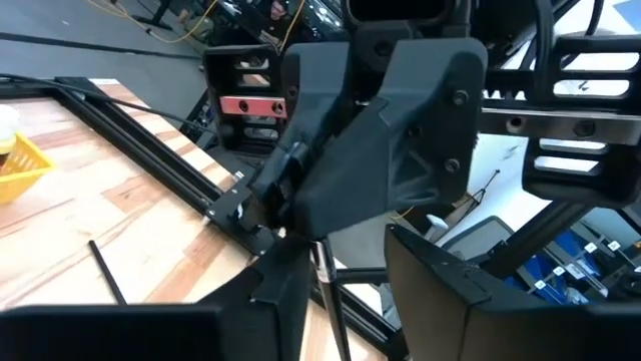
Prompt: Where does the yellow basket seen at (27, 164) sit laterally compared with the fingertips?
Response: left: 0.325 metres

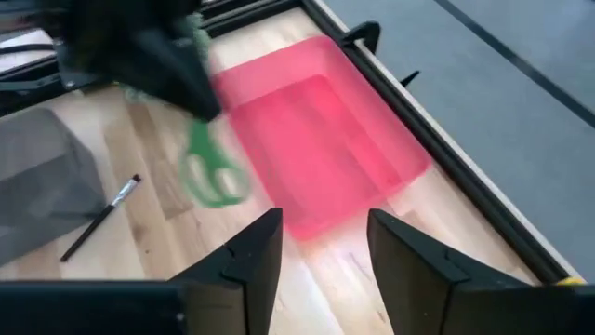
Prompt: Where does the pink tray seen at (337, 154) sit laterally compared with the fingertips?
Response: right: 0.045 metres

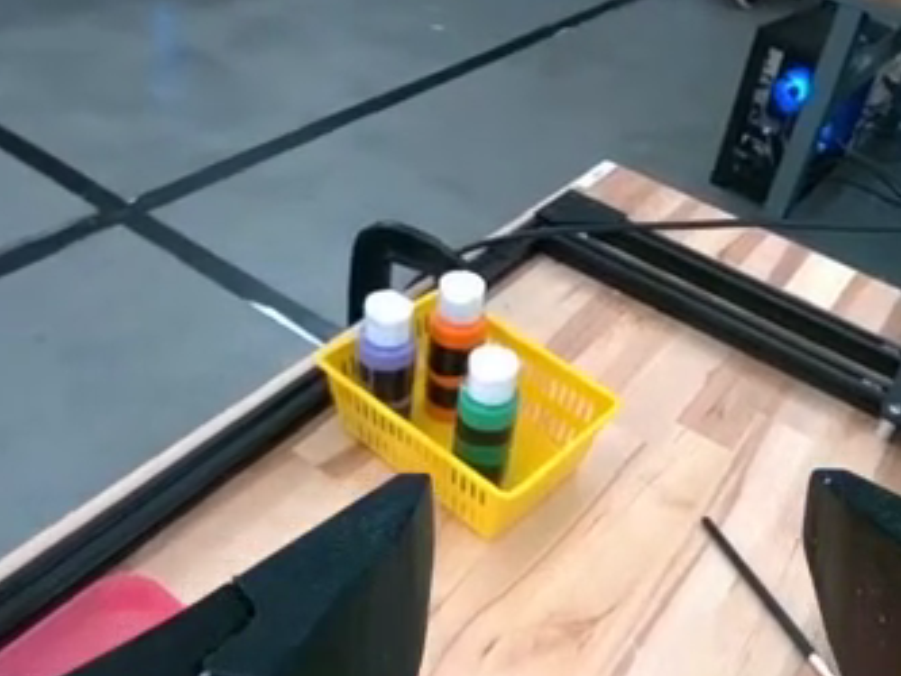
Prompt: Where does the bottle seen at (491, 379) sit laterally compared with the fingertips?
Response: left: 0.046 metres

